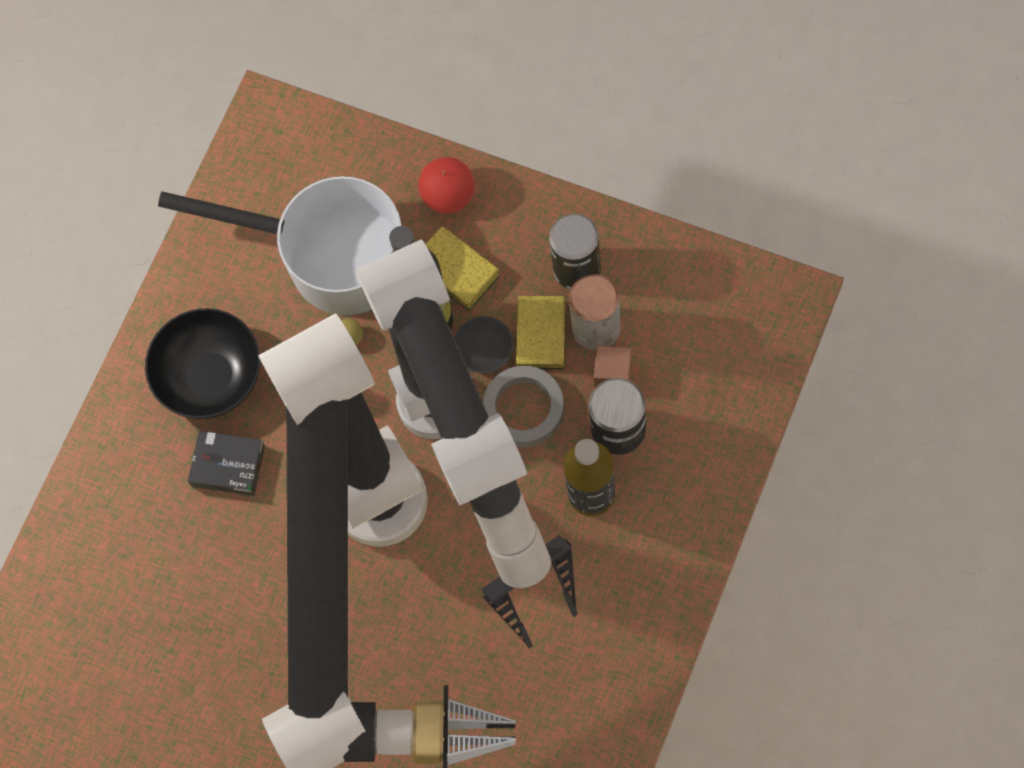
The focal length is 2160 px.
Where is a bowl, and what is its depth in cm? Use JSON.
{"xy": [202, 363], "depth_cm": 299.2}
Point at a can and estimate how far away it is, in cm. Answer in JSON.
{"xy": [574, 249], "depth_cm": 288.3}
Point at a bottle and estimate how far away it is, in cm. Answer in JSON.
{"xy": [589, 478], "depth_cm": 274.6}
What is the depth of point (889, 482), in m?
3.734
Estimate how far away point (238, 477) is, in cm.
290.8
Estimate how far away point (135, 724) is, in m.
2.837
